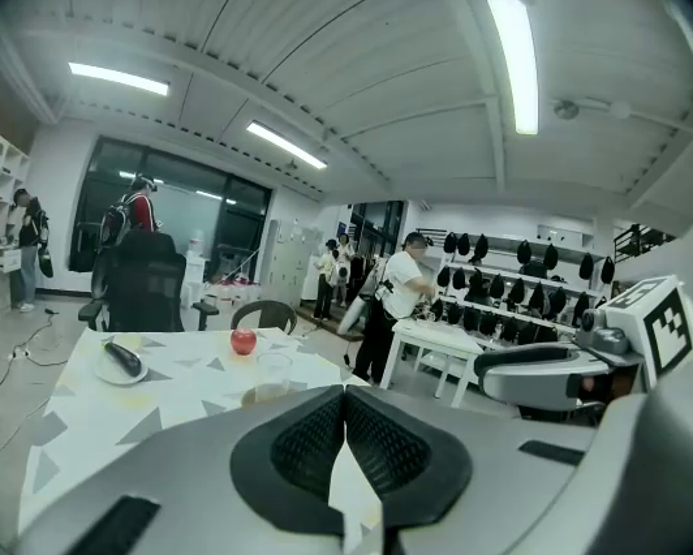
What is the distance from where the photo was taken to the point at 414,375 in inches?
87.79

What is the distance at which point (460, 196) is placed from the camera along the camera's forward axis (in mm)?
2752

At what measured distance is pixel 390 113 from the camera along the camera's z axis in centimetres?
182.1

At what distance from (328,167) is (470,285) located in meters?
2.935

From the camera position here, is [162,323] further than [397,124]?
No

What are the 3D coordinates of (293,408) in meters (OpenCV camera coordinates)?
(-0.023, 0.057, 0.074)

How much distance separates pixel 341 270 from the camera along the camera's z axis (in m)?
3.346

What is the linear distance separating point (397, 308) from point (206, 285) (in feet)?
10.238

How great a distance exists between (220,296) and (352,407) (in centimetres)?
370.3

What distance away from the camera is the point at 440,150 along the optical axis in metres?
2.184

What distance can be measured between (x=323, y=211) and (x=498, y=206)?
13.387 ft

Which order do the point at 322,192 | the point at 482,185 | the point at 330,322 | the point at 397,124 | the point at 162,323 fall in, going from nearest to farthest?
the point at 162,323
the point at 397,124
the point at 482,185
the point at 330,322
the point at 322,192

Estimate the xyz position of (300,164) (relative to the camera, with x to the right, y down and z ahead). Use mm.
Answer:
(-839, -2087, 3317)

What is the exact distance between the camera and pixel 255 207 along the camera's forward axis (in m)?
3.788

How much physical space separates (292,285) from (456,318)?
3.040 metres

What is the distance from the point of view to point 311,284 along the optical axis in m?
4.195

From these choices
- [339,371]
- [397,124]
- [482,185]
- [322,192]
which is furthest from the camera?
[322,192]

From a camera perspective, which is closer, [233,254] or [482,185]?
[482,185]

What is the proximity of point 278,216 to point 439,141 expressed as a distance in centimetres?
315.3

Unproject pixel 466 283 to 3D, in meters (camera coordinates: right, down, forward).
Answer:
(1.405, 0.057, 2.097)

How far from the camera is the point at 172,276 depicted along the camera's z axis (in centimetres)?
97.9

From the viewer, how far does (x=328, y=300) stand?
11.263 ft
